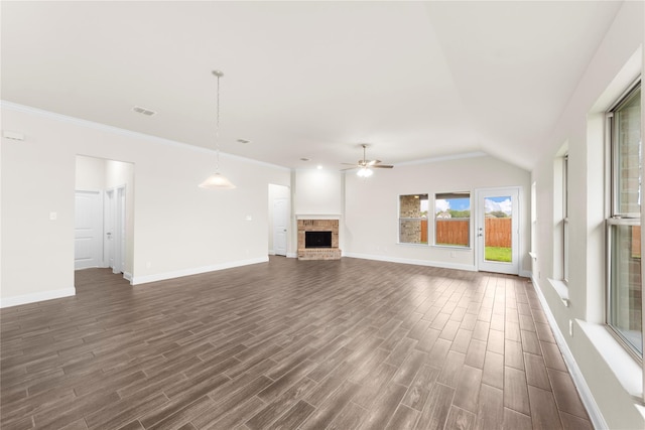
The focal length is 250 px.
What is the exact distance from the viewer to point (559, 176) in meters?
3.12

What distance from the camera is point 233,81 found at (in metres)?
2.97

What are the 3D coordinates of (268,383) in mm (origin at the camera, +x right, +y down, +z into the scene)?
(-446, 1393, 2045)

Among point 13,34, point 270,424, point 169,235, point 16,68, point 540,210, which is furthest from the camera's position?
point 169,235

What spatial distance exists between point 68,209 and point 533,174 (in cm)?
884

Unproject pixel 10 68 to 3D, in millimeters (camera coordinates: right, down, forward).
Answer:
(-3525, -1651, 2793)

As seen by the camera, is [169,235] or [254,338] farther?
[169,235]

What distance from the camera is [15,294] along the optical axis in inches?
149

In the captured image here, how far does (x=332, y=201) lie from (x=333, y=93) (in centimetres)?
547

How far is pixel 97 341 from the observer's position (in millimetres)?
2734

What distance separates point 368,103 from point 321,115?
2.62 feet

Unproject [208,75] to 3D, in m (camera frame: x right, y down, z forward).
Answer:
(-1.32, -1.62, 2.85)

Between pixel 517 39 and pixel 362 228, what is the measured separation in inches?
266

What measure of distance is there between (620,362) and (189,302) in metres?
4.67

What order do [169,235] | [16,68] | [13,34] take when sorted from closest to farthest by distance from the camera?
[13,34] < [16,68] < [169,235]

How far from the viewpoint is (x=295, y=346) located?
262 centimetres

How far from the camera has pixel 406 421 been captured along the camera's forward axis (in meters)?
1.66

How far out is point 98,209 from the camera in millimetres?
6781

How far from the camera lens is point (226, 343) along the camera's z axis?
2689 millimetres

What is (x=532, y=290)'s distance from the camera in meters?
4.64

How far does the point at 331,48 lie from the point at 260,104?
1.56 meters

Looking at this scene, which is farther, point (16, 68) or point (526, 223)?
point (526, 223)

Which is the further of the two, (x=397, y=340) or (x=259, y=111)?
(x=259, y=111)
